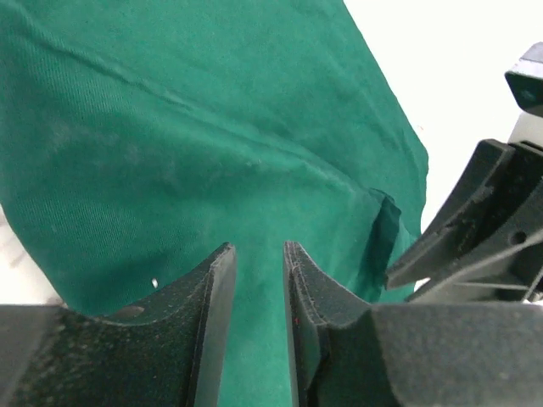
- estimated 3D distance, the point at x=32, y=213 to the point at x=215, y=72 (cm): 13.8
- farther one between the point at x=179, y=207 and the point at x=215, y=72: point at x=215, y=72
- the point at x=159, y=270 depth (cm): 15.5
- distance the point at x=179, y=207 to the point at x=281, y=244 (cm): 6.9
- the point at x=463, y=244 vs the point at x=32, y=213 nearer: point at x=32, y=213
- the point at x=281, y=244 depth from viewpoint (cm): 20.1
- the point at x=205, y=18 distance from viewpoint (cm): 20.7
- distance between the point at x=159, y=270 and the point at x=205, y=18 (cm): 15.7
